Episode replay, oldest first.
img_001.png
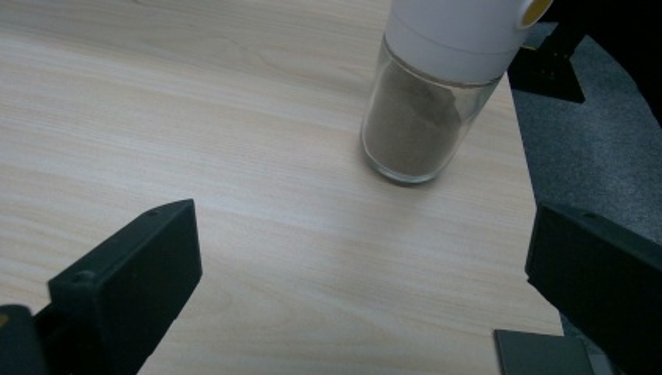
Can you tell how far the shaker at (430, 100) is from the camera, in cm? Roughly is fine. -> 15 cm.
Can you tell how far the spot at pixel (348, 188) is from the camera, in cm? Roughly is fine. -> 19 cm.
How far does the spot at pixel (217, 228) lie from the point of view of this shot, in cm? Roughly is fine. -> 17 cm.
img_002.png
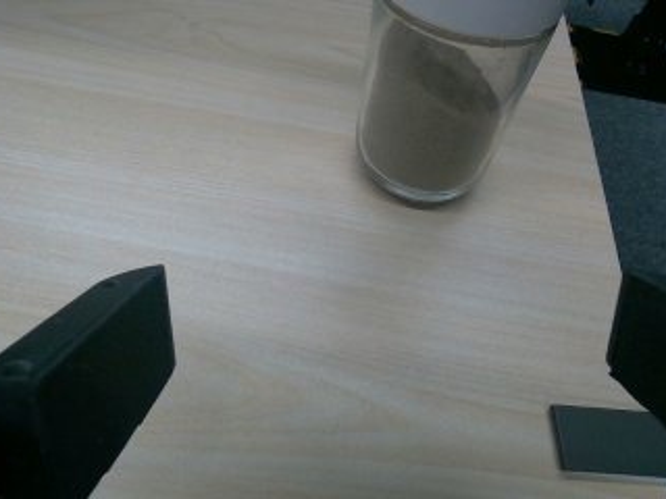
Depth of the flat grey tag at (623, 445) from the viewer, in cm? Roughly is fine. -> 13 cm.
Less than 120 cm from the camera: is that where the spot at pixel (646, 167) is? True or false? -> True.
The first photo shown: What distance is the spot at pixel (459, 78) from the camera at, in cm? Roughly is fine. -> 14 cm.
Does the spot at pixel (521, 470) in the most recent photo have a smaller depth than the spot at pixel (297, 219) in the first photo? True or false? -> True.
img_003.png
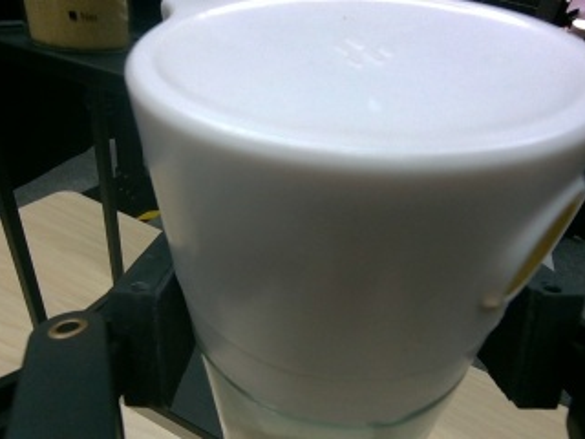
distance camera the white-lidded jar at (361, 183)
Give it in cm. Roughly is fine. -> 4 cm.
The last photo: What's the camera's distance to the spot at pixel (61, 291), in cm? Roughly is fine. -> 43 cm.
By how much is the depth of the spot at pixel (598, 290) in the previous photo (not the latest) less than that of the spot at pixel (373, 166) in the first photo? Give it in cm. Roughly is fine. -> 3 cm.
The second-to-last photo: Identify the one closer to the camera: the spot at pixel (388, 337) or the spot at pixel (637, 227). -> The spot at pixel (388, 337).
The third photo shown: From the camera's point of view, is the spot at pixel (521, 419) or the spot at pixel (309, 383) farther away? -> The spot at pixel (521, 419).
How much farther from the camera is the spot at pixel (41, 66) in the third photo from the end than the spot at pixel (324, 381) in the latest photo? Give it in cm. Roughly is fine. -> 16 cm.
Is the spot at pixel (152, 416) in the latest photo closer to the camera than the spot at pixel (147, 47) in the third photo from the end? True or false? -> False.
